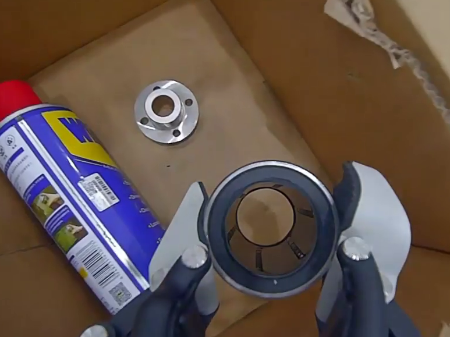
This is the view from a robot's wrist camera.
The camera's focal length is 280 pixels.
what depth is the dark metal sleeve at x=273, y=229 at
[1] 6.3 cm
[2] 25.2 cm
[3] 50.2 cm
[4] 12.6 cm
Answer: 2
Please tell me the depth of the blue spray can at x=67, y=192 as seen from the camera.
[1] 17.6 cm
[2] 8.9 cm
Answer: 1
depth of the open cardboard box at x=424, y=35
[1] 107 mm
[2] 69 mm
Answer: 1
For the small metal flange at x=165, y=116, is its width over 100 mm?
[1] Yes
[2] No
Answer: 2
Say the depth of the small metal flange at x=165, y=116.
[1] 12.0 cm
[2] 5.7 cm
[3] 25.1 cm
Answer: 3
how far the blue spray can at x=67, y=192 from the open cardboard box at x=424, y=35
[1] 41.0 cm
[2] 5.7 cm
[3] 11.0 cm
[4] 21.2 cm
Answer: 4
